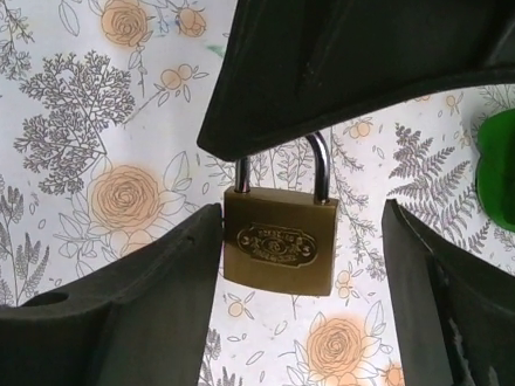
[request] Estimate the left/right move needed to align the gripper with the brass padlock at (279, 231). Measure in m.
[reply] 0.007 to the left
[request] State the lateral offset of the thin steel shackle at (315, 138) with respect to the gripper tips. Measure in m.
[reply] 0.004 to the right
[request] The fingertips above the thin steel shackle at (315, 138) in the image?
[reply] no
